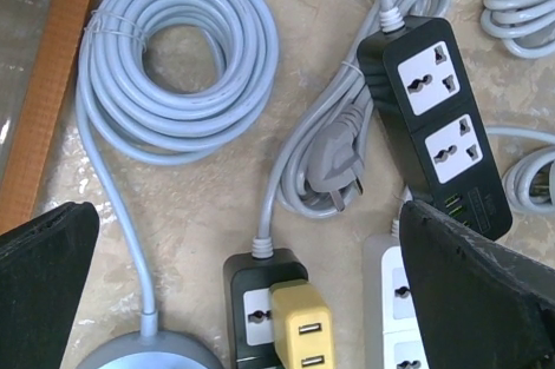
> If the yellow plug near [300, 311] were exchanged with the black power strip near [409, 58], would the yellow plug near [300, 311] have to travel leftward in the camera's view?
no
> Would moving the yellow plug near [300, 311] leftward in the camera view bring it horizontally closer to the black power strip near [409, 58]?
no
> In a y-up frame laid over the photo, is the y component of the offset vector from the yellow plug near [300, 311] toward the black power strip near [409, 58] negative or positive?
positive
